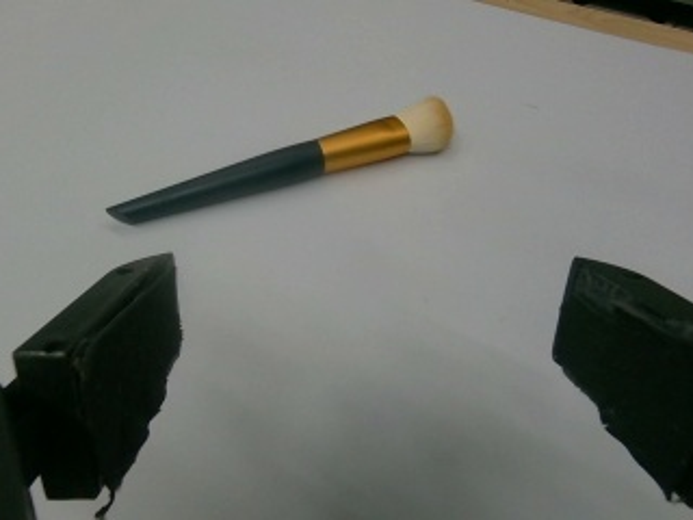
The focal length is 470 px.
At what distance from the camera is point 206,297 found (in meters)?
0.180

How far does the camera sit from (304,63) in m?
0.294

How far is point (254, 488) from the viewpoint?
13.9 cm

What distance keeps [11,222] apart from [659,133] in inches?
13.17

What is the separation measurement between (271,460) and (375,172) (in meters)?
0.143

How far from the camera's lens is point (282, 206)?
8.41 inches

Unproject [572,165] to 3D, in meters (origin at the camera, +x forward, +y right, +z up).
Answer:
(0.248, 0.116, 0.049)

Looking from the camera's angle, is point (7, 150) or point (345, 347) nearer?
point (345, 347)

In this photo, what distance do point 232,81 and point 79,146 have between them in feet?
0.314

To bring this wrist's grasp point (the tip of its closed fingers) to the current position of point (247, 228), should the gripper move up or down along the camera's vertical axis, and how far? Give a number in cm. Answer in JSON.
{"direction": "up", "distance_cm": 2.2}

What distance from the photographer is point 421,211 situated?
0.719ft

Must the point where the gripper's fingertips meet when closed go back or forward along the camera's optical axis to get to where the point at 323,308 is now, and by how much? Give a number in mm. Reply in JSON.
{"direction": "forward", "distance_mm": 69}

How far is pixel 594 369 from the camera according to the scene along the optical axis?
0.085 meters

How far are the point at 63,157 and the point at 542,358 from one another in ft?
0.768

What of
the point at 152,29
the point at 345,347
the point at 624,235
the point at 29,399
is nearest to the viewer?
the point at 29,399

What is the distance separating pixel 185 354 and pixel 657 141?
0.879ft

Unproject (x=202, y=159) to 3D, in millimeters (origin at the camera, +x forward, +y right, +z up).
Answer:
(230, -72, 50)

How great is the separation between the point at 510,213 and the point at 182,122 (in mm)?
174

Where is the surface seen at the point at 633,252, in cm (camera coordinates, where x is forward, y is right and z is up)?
(21.3, 12.6, 0.3)

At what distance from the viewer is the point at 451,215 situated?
0.219 metres

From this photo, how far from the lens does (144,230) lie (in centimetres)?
19.9

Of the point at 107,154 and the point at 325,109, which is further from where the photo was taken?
the point at 325,109

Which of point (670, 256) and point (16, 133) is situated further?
point (16, 133)

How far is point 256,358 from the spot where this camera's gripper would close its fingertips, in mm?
69

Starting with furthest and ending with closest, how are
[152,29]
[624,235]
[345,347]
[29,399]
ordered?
[152,29]
[624,235]
[345,347]
[29,399]

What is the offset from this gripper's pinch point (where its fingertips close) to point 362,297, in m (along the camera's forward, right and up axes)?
(0.073, 0.004, -0.006)

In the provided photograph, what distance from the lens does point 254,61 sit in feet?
0.960
